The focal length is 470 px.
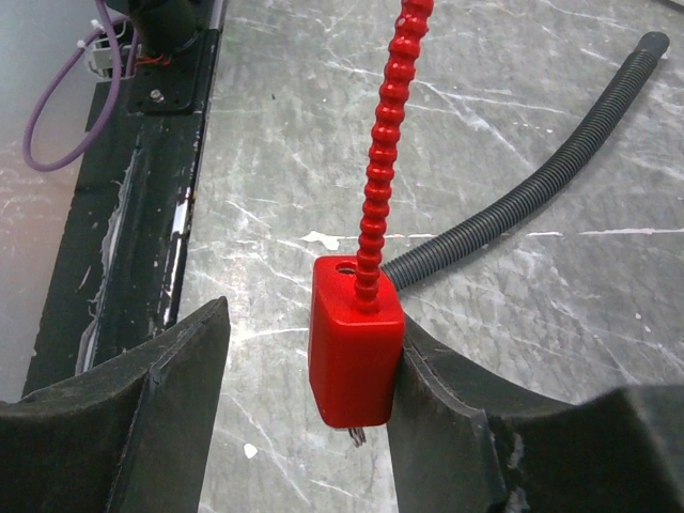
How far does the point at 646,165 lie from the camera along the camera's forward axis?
40.2 centimetres

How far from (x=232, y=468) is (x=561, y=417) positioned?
1.126 ft

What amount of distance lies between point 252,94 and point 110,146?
0.15 metres

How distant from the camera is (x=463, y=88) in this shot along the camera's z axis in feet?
1.47

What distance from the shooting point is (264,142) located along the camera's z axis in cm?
44.6

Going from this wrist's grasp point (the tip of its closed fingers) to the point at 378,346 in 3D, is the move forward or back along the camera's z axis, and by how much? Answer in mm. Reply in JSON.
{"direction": "back", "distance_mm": 45}

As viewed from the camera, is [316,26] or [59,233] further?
[316,26]

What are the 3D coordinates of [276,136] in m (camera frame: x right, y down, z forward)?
(-0.064, -0.117, 0.447)

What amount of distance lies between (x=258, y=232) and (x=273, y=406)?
0.15m

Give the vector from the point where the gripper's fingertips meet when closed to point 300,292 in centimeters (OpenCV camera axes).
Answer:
(-2.1, 1.2, 23.6)

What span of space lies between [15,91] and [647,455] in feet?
2.09

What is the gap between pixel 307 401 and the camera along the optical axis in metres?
0.35

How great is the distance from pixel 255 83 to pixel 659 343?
1.382 feet

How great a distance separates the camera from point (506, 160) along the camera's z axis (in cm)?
41.5

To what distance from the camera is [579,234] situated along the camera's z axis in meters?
0.38

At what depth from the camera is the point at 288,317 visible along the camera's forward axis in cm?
37.7

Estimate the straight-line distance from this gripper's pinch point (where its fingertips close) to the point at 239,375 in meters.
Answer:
0.24

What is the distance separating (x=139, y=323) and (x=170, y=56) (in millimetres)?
287

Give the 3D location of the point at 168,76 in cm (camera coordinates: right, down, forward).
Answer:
(-18.3, -18.9, 47.6)

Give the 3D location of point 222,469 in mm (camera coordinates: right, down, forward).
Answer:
(-88, 157, 338)

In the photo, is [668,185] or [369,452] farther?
[668,185]

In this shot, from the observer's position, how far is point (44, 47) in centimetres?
52.0

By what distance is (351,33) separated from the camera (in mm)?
489

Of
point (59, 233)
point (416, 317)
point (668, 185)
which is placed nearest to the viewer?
point (416, 317)

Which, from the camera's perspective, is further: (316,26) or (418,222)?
(316,26)

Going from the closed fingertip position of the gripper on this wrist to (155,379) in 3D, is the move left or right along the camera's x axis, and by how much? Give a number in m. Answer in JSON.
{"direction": "left", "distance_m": 0.021}

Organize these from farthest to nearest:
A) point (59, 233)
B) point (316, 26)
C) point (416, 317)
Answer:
point (316, 26)
point (59, 233)
point (416, 317)
